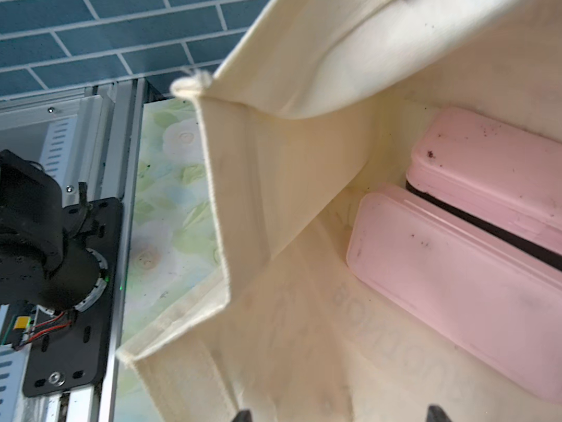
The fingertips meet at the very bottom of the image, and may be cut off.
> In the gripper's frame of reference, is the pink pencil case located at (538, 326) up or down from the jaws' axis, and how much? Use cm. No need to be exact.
down by 8 cm
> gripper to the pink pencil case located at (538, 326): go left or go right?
right
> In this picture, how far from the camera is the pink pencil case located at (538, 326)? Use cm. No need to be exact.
23 cm
